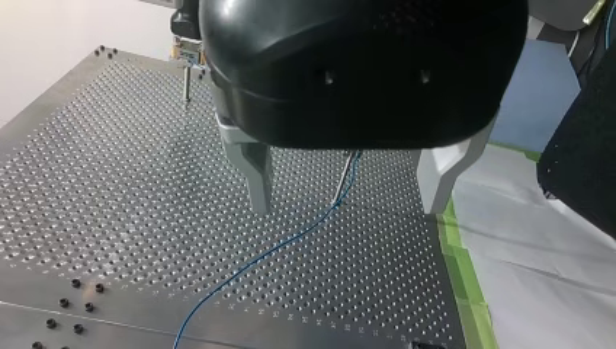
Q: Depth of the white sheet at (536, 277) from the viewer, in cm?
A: 78.3
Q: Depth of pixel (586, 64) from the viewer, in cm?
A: 136.7
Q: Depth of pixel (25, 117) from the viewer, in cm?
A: 79.3
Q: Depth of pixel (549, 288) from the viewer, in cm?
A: 76.8
